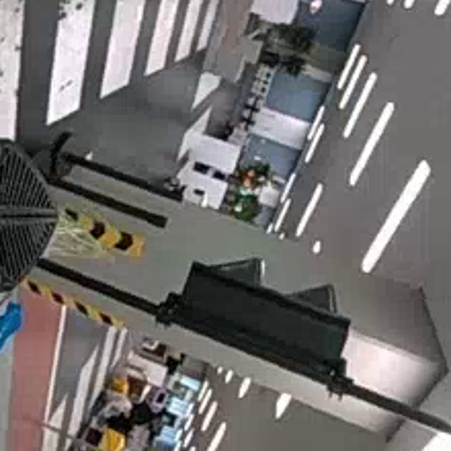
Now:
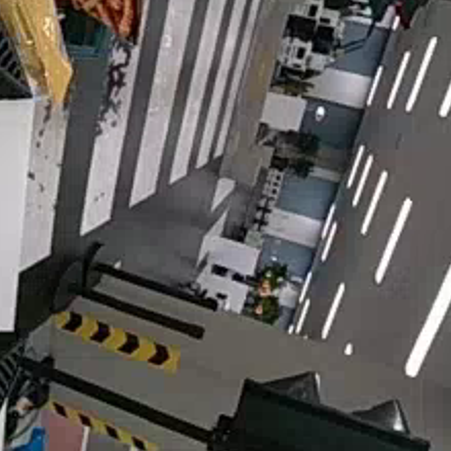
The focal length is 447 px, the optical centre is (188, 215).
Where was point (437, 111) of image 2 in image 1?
[434, 9]
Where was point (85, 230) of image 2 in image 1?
[51, 119]
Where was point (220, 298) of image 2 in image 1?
[197, 193]
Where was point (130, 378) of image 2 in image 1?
[97, 262]
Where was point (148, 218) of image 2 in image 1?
[122, 110]
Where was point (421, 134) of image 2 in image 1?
[415, 33]
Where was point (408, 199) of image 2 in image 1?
[391, 104]
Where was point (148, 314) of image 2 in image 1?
[116, 204]
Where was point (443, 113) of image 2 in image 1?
[439, 12]
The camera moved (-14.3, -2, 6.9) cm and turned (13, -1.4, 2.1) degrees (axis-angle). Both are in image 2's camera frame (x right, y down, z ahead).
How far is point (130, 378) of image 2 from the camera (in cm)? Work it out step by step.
Same point in image 1: (97, 262)
Lens distortion: small
Without the rotation = (97, 262) rotated by (-13, 1.4, -2.1) degrees = (108, 372)
Shift in x = 108 - 130 = -22 px
Pixels from centre = 108 - 188 = -80 px
Depth = (focal length * move right - pixels from centre * move ahead) / shift = (447 * (-14.3) - (-80) * 6.9) / (-22) = (-6392.1 - (-552)) / (-22) = -5840.1 / (-22) = 265.5 cm
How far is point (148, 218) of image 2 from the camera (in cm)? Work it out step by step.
Same point in image 1: (122, 110)
Lens distortion: small
Without the rotation = (122, 110) rotated by (-13, 1.4, -2.1) degrees = (133, 216)
Shift in x = 133 - 148 = -15 px
Pixels from centre = 133 - 188 = -55 px
Depth = (focal length * move right - pixels from centre * move ahead) / shift = (447 * (-14.3) - (-55) * 6.9) / (-15) = (-6392.1 - (-379.5)) / (-15) = -6012.6 / (-15) = 400.8 cm
